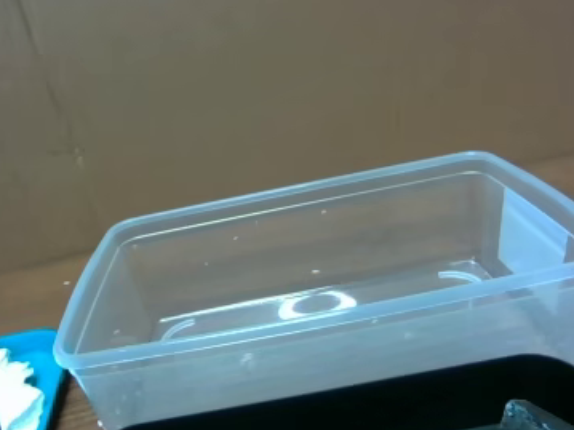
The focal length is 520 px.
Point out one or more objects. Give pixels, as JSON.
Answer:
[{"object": "clear tub", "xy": [381, 350]}]

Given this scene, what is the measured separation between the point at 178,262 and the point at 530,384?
0.281 m

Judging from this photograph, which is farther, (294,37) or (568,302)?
(294,37)

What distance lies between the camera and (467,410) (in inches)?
10.82

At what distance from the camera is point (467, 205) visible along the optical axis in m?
0.439

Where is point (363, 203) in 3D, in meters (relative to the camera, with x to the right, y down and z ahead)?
(0.064, -0.009, 0.449)

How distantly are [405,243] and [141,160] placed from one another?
0.310 metres

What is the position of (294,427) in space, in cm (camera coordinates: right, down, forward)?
(0.4, 11.3, 27.1)

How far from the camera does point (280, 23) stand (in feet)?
1.808

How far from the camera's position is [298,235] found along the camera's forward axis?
452 millimetres

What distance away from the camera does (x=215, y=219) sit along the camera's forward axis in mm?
435

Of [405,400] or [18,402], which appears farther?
[18,402]

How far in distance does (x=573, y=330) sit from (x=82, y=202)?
508mm

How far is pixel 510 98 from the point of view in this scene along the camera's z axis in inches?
24.35

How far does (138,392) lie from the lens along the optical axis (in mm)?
287

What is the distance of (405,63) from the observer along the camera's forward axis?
58.5cm

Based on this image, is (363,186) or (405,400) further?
(363,186)

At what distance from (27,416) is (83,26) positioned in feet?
1.254
